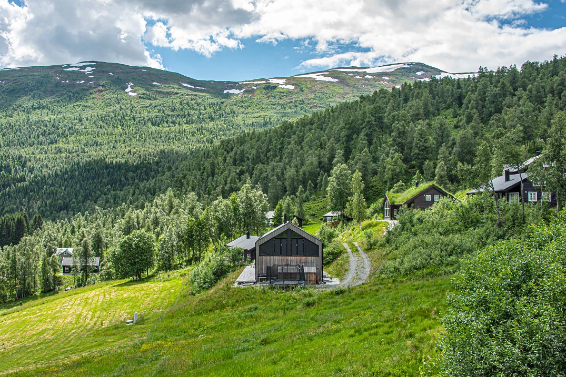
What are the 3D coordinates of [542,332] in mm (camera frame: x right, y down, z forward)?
(6432, 3584, 8796)

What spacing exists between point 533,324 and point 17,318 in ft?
223

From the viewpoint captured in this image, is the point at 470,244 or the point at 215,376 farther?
the point at 470,244

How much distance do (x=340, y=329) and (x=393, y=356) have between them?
6916 mm

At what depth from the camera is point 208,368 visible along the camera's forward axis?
62.2 ft

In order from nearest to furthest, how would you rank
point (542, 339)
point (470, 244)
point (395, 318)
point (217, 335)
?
1. point (542, 339)
2. point (395, 318)
3. point (217, 335)
4. point (470, 244)

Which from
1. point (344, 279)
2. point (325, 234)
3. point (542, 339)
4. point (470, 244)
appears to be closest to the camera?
point (542, 339)

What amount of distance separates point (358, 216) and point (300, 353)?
61.3 m

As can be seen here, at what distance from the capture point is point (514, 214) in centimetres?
3878

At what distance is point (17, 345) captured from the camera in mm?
39507

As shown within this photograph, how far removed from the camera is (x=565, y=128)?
37.2m

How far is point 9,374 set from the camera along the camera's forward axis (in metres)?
25.7

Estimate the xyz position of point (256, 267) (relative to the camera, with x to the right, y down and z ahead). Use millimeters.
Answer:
(-3686, 10810, 47607)

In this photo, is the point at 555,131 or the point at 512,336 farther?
the point at 555,131

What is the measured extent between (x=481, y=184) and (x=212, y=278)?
4049cm

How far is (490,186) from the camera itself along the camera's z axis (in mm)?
48687

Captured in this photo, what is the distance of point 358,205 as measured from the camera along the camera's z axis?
76346 millimetres

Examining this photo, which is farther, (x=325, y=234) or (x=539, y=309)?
(x=325, y=234)

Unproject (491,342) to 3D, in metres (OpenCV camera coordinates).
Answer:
(5.53, 4.10, 9.37)

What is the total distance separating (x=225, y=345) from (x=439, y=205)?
45.0m

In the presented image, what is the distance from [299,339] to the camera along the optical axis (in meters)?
21.8

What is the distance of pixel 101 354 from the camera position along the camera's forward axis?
91.3 feet

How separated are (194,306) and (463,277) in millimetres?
34080
